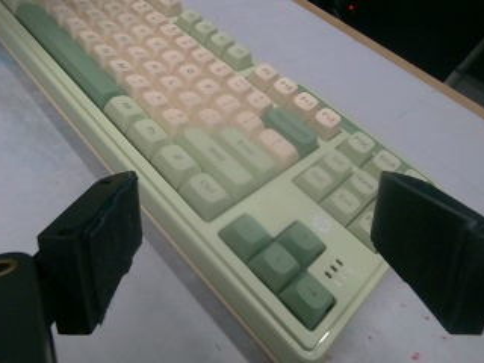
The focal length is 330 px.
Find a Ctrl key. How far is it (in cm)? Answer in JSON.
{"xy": [203, 192], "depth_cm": 15.9}
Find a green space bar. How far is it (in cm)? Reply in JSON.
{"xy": [80, 67], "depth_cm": 20.0}
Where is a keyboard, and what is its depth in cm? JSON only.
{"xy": [259, 167], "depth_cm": 17.8}
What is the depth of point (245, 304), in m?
0.139
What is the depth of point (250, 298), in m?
0.138
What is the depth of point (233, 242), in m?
0.149
